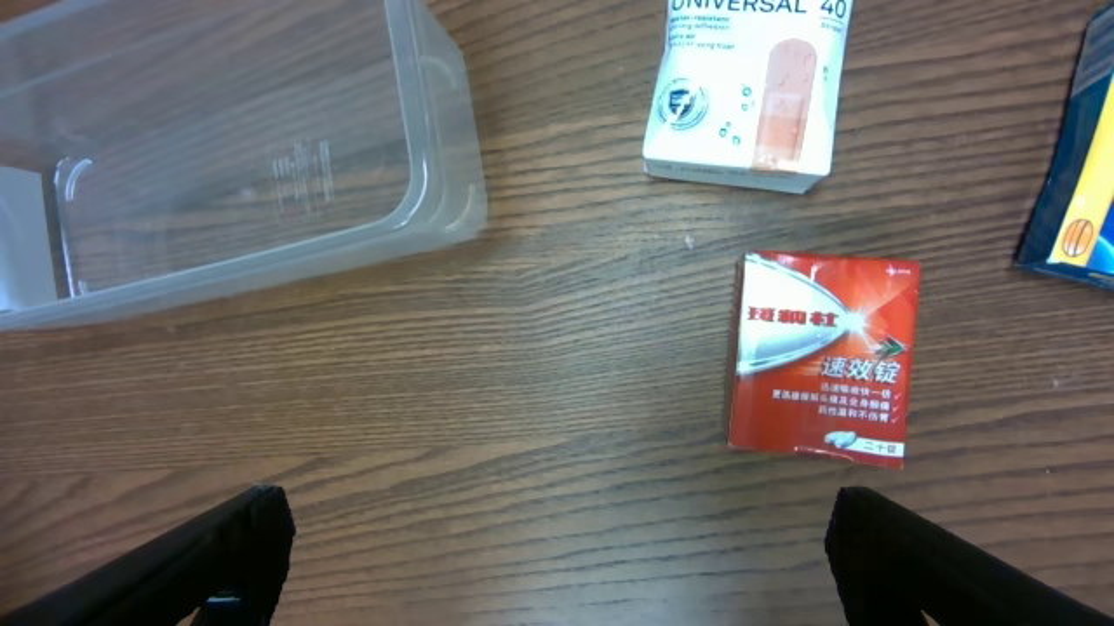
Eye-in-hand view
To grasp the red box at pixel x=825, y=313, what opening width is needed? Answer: 7.0 centimeters
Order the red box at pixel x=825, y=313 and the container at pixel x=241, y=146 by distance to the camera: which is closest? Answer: the red box
